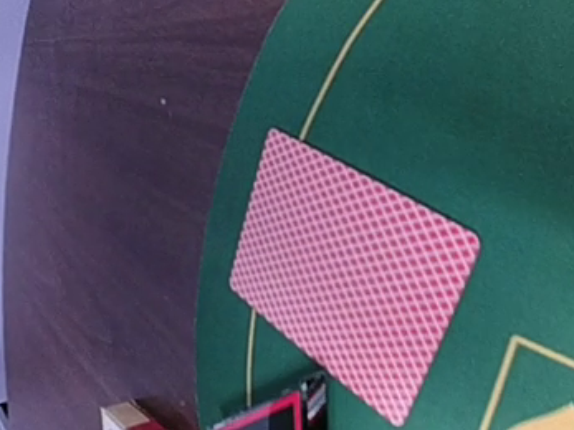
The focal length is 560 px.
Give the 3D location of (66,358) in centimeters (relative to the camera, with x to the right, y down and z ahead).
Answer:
(-15.7, 9.8, 36.7)

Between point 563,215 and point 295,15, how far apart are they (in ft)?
0.373

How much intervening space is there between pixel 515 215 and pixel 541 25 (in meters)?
0.048

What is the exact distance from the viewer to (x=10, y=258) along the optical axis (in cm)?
46.9

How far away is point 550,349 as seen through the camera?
0.401ft

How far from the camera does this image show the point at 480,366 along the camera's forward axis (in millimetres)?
137

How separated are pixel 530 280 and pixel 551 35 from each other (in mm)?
60

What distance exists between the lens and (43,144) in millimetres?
388

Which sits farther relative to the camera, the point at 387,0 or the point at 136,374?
the point at 136,374

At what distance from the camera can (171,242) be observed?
25.1 cm

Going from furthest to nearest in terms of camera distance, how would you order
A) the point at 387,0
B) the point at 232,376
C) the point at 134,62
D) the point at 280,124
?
the point at 134,62, the point at 232,376, the point at 280,124, the point at 387,0

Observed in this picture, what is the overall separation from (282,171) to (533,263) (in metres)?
0.093

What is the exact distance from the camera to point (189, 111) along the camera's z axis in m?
0.238

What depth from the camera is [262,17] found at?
0.202 meters

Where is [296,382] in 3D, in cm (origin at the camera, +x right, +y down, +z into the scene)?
(0.3, 5.8, 18.9)

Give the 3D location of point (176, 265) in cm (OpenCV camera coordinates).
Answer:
(-5.0, 2.2, 24.9)

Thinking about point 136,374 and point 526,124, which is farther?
point 136,374

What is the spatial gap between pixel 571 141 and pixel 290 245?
0.326 feet

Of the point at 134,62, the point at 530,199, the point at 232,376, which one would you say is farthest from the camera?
the point at 134,62

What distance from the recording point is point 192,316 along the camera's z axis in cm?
23.9

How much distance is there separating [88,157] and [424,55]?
0.235 meters

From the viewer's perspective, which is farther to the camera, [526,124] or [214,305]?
[214,305]

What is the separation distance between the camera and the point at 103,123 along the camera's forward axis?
12.05 inches
